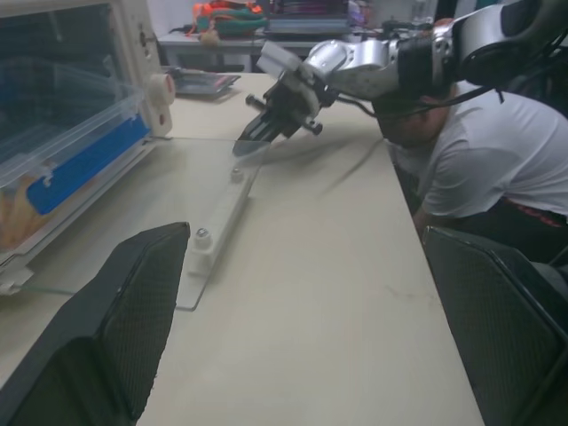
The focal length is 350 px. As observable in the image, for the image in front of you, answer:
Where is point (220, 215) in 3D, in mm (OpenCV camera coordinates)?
(-55, 1, 305)

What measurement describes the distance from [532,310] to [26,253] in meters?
0.283

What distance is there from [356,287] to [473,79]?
253 mm

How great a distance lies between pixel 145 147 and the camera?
15.86 inches

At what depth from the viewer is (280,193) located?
0.369 metres

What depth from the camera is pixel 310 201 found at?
35.6 cm

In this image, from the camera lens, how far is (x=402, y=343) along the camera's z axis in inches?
8.69

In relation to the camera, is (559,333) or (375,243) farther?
(375,243)

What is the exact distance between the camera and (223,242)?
296mm

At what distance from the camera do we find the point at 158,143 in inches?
18.72

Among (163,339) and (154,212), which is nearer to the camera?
(163,339)

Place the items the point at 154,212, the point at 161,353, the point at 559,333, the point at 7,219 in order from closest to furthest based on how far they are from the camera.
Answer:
the point at 559,333
the point at 161,353
the point at 7,219
the point at 154,212

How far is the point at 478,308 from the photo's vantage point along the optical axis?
0.076 meters

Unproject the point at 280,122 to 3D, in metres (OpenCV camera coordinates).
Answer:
(-0.005, -0.111, 0.424)

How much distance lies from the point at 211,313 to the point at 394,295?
0.131 meters

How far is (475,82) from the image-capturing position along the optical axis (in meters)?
0.354

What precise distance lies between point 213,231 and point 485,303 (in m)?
0.234

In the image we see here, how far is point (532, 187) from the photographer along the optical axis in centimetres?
73.3

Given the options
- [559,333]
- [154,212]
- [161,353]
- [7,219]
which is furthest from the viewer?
[154,212]

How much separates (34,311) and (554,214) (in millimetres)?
926

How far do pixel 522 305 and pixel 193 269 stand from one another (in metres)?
0.237

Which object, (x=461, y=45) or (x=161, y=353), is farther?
(x=461, y=45)

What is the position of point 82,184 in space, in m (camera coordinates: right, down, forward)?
(-0.162, -0.024, 0.279)
